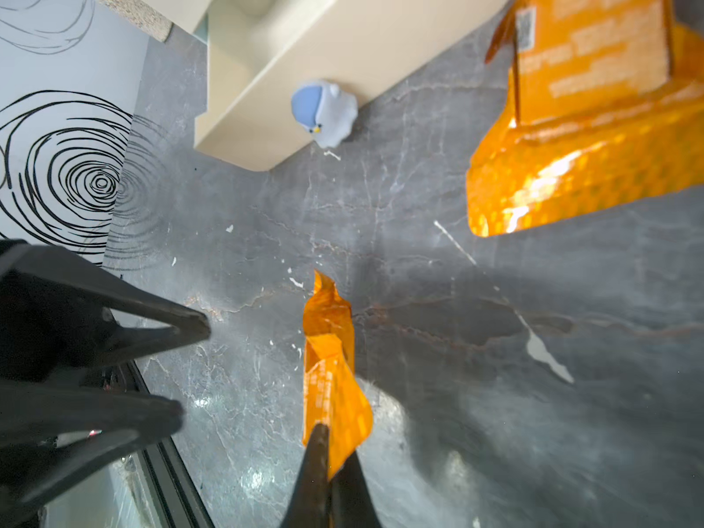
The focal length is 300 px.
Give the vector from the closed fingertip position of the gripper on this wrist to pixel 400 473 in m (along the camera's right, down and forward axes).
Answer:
(0.026, 0.030, 0.028)

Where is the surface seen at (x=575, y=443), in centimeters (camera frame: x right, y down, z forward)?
(6.5, 4.9, 9.2)

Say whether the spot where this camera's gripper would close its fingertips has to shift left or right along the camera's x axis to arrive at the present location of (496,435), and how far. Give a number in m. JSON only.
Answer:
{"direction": "right", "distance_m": 0.056}

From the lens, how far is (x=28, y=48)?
0.457 metres

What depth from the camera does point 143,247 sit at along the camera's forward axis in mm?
387

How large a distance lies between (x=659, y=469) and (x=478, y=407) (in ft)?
0.141

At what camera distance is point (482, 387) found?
10.9cm

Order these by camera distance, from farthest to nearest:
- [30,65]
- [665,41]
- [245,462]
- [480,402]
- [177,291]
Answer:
[30,65]
[177,291]
[245,462]
[480,402]
[665,41]

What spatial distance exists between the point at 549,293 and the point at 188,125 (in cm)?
38.1

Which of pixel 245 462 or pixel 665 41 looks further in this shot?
pixel 245 462

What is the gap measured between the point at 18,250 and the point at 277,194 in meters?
0.133

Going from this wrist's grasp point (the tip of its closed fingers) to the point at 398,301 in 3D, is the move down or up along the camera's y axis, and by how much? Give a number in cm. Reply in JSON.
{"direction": "up", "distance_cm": 3.5}

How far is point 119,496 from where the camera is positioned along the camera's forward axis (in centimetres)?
30.8

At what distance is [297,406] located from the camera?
0.165 meters

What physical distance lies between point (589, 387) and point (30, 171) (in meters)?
0.789

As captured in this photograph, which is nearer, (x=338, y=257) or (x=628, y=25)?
(x=628, y=25)

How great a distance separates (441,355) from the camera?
0.119 m

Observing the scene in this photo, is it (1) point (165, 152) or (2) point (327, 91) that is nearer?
(2) point (327, 91)

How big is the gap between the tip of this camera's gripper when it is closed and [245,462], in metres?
0.131

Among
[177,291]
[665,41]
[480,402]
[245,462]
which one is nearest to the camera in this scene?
[665,41]

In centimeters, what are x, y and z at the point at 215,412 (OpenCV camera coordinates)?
(-10.5, 10.6, 21.7)

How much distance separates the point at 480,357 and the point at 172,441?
282 mm

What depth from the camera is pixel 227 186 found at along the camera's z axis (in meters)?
0.250

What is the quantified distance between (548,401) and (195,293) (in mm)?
267

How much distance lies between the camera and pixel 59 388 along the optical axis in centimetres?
9.0

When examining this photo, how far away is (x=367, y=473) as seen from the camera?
133 mm

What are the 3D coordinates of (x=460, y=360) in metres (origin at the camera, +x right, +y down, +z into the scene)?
(0.040, 0.034, 0.115)
